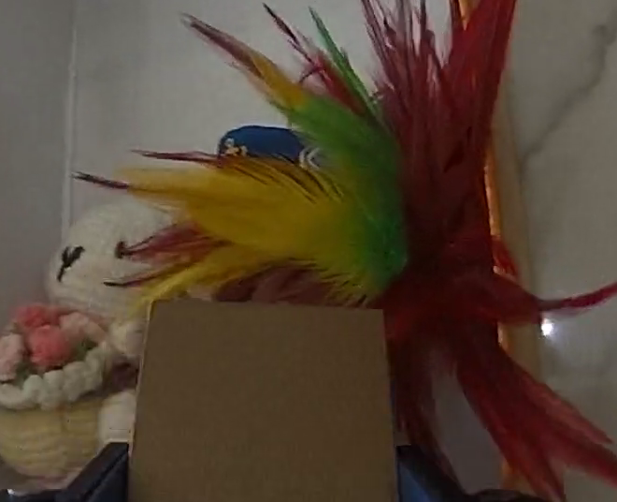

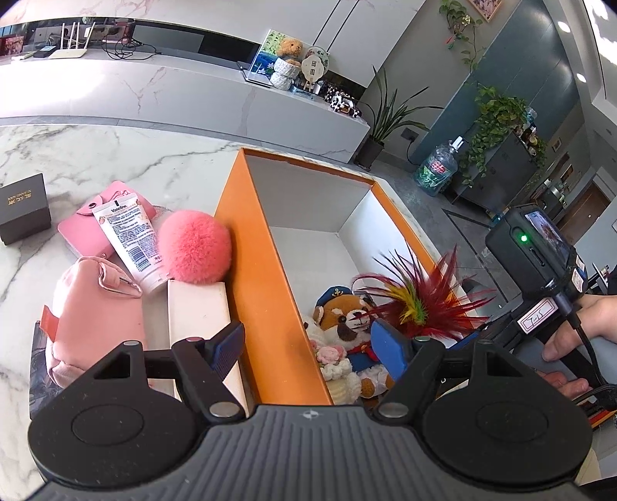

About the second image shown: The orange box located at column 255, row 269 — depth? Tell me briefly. That's 22.4 centimeters.
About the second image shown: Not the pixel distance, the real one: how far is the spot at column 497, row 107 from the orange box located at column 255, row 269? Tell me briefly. Best guess: 249.0 centimeters.
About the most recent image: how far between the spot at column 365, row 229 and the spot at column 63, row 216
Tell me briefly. It comes to 40.0 centimeters.
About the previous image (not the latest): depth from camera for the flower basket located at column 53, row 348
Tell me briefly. Roughly 22.4 centimeters.
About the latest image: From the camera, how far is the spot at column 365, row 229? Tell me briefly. That's 41.1 centimeters.
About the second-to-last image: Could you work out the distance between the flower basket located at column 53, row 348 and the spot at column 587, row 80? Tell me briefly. About 22.2 centimeters, straight-line.
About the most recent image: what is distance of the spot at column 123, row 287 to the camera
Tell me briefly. 19.9 centimeters from the camera.
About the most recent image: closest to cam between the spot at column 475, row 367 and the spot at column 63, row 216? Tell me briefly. The spot at column 475, row 367 is closer to the camera.
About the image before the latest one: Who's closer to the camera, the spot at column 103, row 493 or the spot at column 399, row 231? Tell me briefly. The spot at column 103, row 493 is nearer the lens.
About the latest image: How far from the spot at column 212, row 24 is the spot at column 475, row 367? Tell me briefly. 158.5 centimeters or so.
